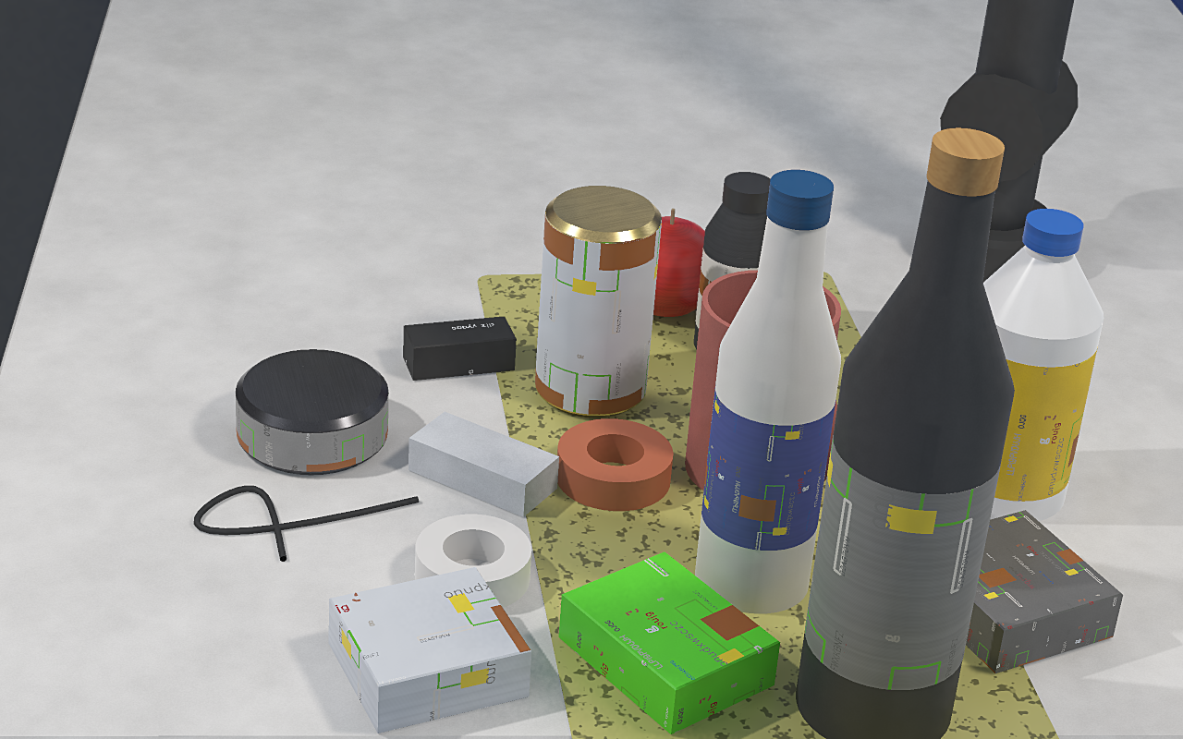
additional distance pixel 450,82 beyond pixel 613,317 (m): 0.44
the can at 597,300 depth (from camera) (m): 1.22
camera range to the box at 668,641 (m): 1.05
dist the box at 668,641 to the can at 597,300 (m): 0.25
